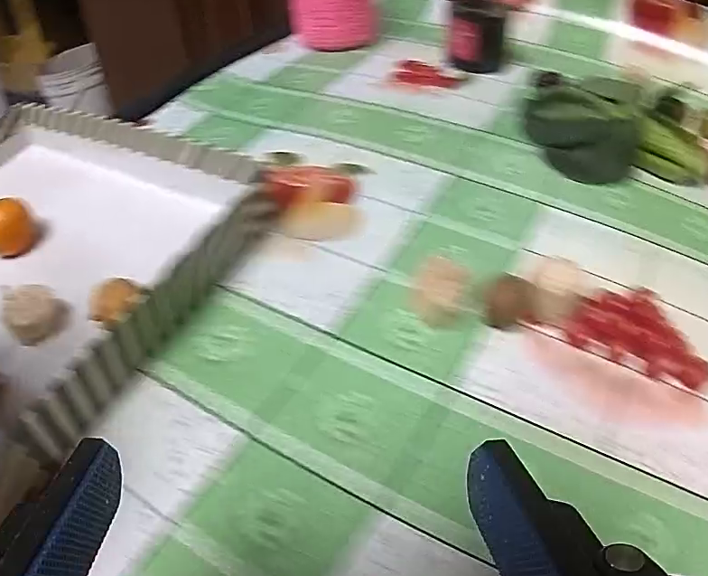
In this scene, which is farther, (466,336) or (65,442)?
(466,336)

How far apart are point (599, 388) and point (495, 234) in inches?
4.11

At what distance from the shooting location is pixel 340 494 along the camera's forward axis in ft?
0.63

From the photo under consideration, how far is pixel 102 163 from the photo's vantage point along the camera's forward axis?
333 millimetres

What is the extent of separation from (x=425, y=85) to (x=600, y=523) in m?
0.35

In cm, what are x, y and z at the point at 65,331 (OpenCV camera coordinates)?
(-13.9, 2.1, 24.2)

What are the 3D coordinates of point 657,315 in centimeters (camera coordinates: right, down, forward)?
(15.1, 1.2, 24.5)

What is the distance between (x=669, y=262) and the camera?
272 mm

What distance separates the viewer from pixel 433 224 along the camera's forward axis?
298mm

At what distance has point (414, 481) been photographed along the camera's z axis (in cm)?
19.4

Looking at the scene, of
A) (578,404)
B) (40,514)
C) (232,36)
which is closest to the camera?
(40,514)

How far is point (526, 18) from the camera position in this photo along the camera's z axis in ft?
1.68

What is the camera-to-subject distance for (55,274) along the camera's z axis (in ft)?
0.89

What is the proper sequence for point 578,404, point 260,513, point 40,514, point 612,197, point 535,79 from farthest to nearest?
point 535,79 > point 612,197 > point 578,404 > point 260,513 > point 40,514

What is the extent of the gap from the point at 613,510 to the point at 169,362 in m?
0.20

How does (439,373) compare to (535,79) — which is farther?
(535,79)

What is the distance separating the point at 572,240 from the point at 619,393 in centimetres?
9.9

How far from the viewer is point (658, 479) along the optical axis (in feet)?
0.61

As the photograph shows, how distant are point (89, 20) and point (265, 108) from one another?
146.5 centimetres

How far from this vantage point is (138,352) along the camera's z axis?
0.22m

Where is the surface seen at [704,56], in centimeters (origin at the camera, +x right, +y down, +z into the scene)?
(35.2, -22.5, 43.3)

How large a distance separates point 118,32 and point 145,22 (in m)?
0.13

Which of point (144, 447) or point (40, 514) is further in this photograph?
point (144, 447)
